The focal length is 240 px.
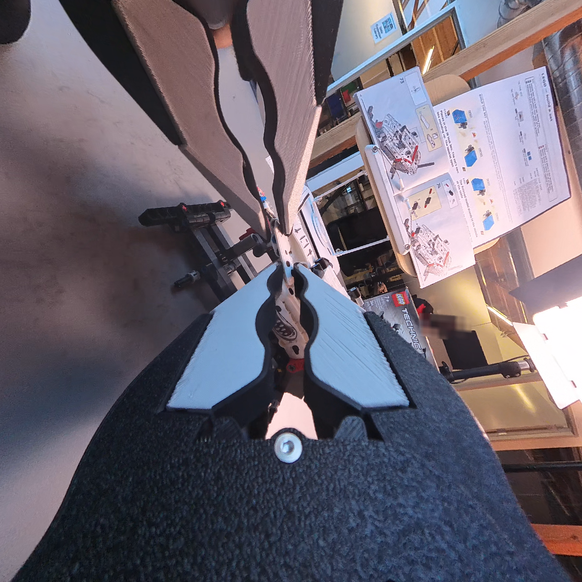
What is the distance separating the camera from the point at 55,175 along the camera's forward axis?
11.5 cm

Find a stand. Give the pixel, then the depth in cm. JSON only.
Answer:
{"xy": [388, 202], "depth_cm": 46.1}

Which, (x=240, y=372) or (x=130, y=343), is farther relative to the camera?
(x=130, y=343)

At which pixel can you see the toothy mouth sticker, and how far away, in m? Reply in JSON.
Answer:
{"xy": [285, 327], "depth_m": 0.155}

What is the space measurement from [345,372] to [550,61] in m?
3.74

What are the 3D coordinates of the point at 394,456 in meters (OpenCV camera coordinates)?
(0.021, 0.034, 0.050)

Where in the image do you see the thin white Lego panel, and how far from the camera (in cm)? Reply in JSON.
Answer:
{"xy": [283, 248], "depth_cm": 14.5}

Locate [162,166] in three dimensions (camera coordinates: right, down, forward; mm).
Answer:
(-96, -92, 181)

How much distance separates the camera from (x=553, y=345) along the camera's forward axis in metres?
0.54

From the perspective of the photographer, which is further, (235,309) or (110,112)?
(110,112)

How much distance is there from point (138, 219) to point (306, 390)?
0.14 m

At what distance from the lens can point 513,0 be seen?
2333 mm

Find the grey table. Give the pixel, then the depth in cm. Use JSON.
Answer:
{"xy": [78, 142], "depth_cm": 13.0}

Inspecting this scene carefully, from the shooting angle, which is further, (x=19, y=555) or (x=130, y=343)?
(x=130, y=343)

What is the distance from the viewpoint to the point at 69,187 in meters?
0.12

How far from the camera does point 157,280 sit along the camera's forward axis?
147 millimetres

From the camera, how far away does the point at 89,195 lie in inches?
4.98

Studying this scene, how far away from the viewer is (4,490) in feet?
0.24

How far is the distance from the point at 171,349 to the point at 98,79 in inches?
7.45

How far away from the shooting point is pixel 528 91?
1.644 feet

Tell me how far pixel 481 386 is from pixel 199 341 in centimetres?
489.9
